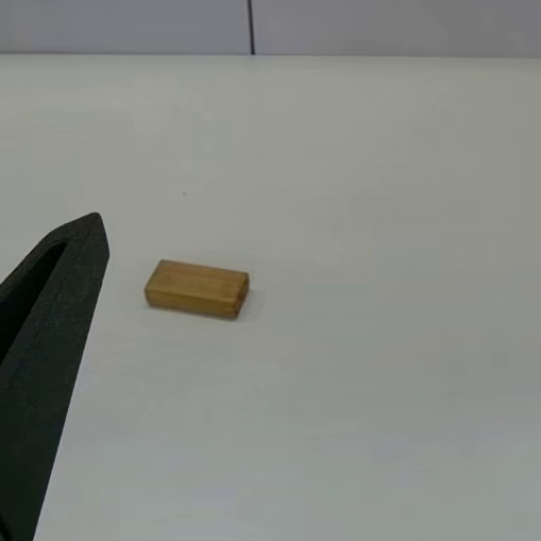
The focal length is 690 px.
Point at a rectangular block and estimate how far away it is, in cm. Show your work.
Pixel: (188, 287)
Edge pixels: (148, 281), (244, 296)
Span in the image = √((244 - 148)² + (296 - 281)²) = 97 px
Actual span ≈ 6.1 cm
Depth = focal length × actual span / span in the image = 690 × 6.1 / 97 = 43.4 cm
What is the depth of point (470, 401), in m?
0.358
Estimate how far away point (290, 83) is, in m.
0.653
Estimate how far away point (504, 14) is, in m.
0.653
